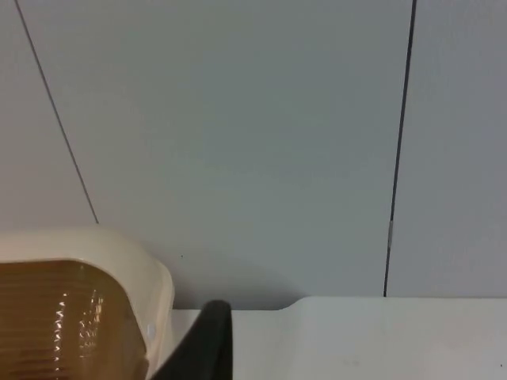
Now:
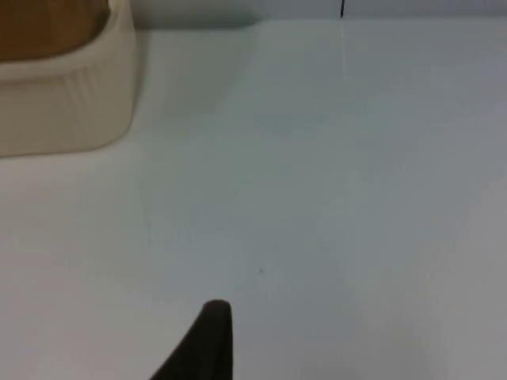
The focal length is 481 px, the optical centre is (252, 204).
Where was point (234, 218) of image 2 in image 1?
out of view
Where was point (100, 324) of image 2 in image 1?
out of view
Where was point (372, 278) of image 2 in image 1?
out of view
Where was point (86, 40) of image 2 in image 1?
out of view
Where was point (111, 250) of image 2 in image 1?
out of view
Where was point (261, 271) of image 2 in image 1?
out of view
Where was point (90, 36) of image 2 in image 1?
out of view
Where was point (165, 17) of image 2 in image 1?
[206, 297]
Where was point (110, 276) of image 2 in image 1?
out of view
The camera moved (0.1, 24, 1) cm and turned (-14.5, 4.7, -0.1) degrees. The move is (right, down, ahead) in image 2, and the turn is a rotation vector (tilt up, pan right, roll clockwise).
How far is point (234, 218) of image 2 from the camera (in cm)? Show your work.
Same point in image 1: out of view, so can't triangulate
Estimated depth ≈ 48.1 cm
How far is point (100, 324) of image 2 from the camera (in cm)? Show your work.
Same point in image 1: out of view, so can't triangulate
Estimated depth ≈ 40.8 cm
